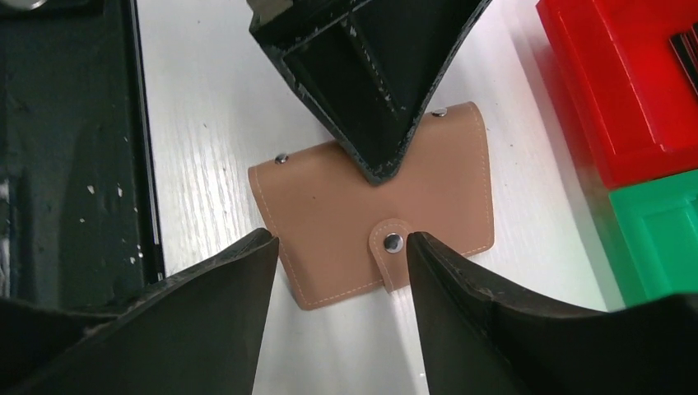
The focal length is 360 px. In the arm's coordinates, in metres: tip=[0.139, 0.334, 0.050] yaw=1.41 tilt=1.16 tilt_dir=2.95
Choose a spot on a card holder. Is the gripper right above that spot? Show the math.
Card holder: at (329, 214)
Going straight down, the gripper lands at: (337, 245)
Offset right in the image ≈ -0.004 m
Offset up in the image ≈ 0.013 m
Image right, in the arm's axes = (cos(yaw), sin(yaw)) = (cos(1.41), sin(1.41)) = (0.160, 0.987)
Image up, in the arm's axes = (-sin(yaw), cos(yaw)) = (-0.987, 0.160)
Move = offset right × image right + offset up × image up = -0.004 × (0.160, 0.987) + 0.013 × (-0.987, 0.160) = (-0.013, -0.002) m
New position = tip + move = (0.139, 0.334) + (-0.013, -0.002) = (0.126, 0.332) m
Distance to move = √((-0.013)² + (-0.002)²) = 0.013 m
Lined up (within 0.02 m)? 0.013 < 0.02, so yes
